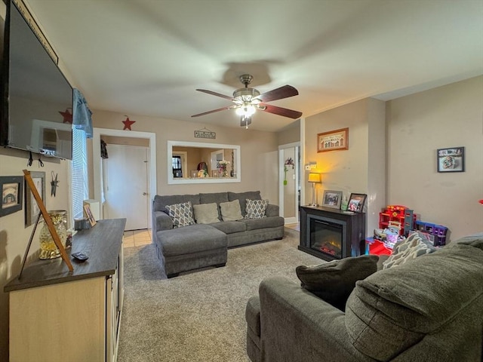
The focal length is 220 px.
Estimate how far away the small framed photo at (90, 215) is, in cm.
226.8
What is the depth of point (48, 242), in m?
1.33
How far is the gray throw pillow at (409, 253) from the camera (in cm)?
155.4
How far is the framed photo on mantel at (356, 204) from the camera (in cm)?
335.5
